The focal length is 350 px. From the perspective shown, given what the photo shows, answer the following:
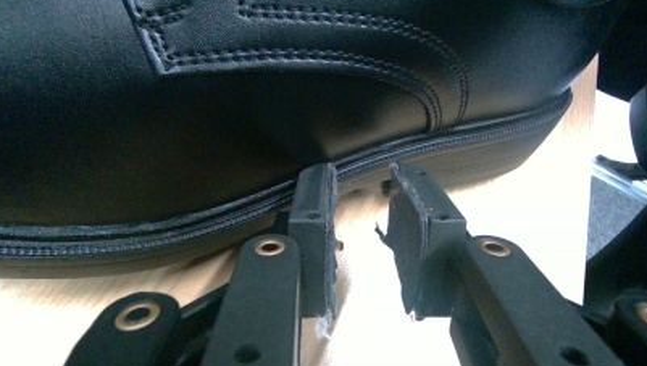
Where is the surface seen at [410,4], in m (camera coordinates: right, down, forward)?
(0.026, -0.054, 0.104)

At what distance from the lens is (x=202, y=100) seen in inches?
3.95

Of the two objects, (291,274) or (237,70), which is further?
(237,70)

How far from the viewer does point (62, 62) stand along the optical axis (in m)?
0.09

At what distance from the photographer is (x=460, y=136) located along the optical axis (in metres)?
0.15

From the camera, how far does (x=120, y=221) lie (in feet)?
0.34

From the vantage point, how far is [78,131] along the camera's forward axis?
9.6 cm

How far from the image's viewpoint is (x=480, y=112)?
0.475 ft

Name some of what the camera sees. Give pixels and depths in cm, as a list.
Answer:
- stitched welt (439,142): 14.1 cm

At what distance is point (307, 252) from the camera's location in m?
0.08

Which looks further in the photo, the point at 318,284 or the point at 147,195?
the point at 147,195

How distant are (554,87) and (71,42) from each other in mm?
176

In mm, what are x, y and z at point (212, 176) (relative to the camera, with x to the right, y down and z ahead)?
(-38, -2, 119)

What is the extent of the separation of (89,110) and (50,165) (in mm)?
22

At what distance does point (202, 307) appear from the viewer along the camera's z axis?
0.07m

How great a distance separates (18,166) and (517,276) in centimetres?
12.7

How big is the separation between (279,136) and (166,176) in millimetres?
39

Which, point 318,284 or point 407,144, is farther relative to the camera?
point 407,144
